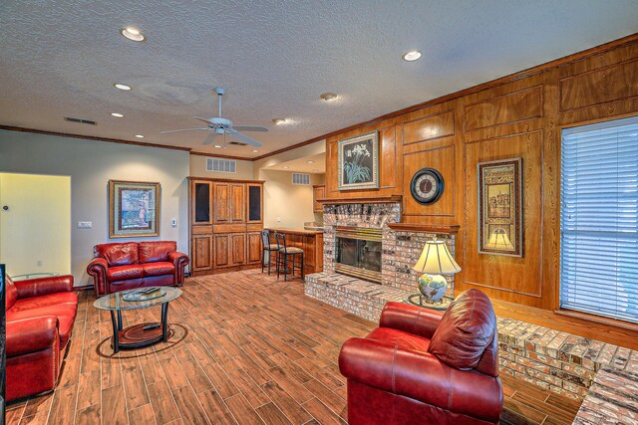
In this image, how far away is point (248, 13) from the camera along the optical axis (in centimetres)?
210

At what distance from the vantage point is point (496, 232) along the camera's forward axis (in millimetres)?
3176

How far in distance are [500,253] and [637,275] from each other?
3.28 ft

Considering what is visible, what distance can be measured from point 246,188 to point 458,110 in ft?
16.9

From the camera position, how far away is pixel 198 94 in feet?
11.6

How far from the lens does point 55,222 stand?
19.4ft

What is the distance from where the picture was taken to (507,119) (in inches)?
122

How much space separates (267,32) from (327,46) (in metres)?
0.53

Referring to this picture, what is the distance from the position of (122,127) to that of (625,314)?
6868 mm

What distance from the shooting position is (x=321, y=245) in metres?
6.23

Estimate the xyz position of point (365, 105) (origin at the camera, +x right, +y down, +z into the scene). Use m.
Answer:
(0.63, -1.46, 3.95)

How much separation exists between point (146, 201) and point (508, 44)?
6505 millimetres

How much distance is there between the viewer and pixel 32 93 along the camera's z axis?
3.50 metres

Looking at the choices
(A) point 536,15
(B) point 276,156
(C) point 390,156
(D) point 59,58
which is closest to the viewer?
(A) point 536,15

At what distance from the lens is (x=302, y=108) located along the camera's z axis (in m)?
4.11

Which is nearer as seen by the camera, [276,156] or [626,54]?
[626,54]

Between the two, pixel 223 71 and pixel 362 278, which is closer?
pixel 223 71

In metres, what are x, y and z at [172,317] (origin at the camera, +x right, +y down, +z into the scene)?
(-2.03, 1.46, 4.06)

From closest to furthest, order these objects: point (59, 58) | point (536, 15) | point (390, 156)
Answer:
point (536, 15), point (59, 58), point (390, 156)

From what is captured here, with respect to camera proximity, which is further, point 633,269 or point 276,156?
point 276,156

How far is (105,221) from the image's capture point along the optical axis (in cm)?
573

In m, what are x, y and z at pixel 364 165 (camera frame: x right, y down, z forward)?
(0.73, -0.76, 4.71)

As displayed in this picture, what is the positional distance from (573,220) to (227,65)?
11.9 ft
